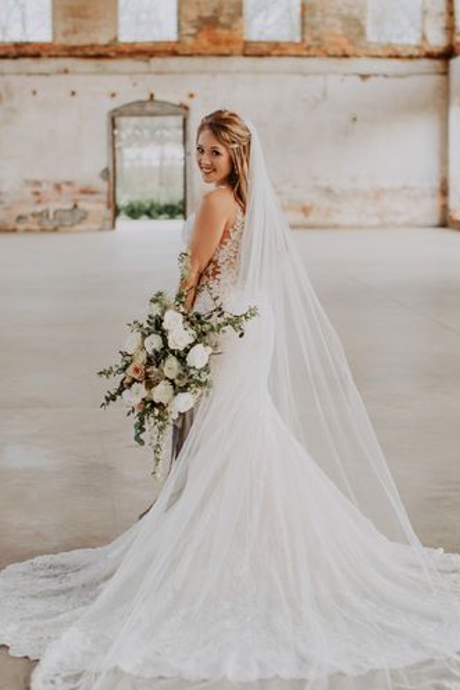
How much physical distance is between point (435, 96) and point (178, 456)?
90.4 feet

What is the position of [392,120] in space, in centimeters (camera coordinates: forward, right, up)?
(3081, 375, 518)

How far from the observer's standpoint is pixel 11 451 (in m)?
6.80

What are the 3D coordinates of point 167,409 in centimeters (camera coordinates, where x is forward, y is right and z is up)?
(422, -20, -20)

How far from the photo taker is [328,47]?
99.1 ft

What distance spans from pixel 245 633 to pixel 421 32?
2827 cm

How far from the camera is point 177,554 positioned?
13.4 feet

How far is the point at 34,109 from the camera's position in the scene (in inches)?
1182

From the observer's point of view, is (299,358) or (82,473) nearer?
(82,473)

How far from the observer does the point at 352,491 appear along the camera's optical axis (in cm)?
536

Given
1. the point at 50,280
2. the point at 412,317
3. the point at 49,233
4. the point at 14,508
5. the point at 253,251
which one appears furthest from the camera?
the point at 49,233

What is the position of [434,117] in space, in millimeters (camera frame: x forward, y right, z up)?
(30914, 4734, 5266)

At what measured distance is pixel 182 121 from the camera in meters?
32.4

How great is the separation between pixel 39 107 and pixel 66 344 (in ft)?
66.0

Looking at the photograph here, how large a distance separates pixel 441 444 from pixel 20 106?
24.5 meters

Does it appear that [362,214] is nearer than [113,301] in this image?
No

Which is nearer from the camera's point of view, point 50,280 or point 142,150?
point 50,280

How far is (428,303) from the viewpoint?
13.9 metres

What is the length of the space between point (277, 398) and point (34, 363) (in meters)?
5.36

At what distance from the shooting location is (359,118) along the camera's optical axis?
3061 cm

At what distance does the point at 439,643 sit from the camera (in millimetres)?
3834

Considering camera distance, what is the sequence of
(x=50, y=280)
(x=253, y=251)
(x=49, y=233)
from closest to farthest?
(x=253, y=251) → (x=50, y=280) → (x=49, y=233)

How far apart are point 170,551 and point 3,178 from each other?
1060 inches
